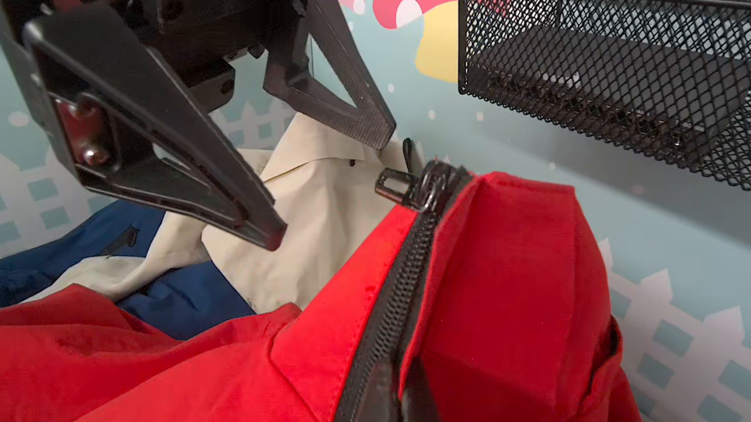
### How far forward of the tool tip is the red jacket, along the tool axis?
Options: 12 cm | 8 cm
8 cm

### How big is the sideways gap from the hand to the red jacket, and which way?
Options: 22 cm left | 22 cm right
22 cm left

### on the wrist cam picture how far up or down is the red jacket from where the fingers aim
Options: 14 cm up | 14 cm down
14 cm down

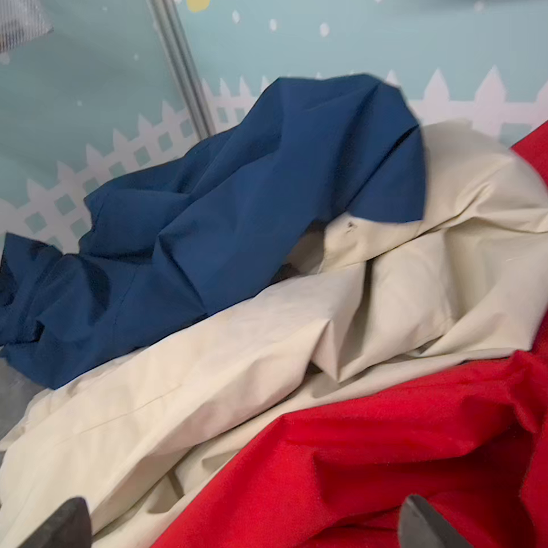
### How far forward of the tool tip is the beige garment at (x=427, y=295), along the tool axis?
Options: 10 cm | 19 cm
19 cm

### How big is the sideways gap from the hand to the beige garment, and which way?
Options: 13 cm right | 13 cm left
13 cm right

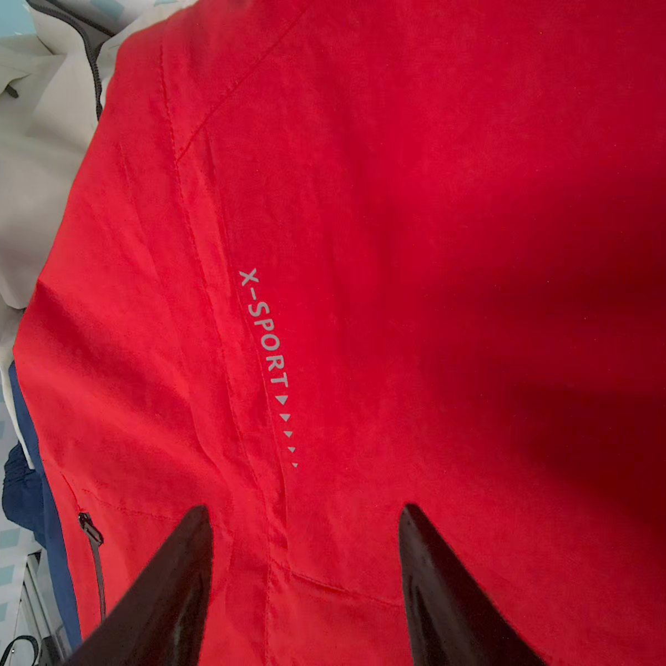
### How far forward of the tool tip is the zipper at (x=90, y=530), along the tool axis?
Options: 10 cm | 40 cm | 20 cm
10 cm

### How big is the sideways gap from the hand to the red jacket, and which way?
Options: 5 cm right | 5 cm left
5 cm right

